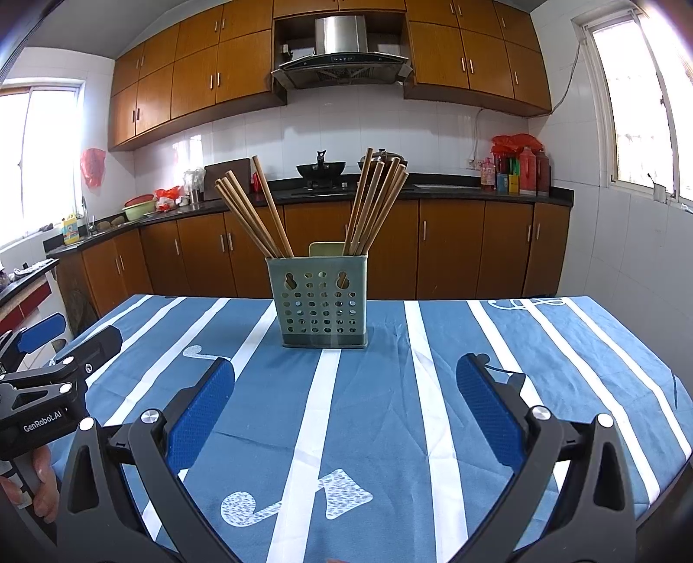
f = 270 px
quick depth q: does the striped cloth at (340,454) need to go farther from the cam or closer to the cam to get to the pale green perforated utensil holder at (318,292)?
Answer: farther
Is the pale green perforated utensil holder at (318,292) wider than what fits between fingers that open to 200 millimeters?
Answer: no
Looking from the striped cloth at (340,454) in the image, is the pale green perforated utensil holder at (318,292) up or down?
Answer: up
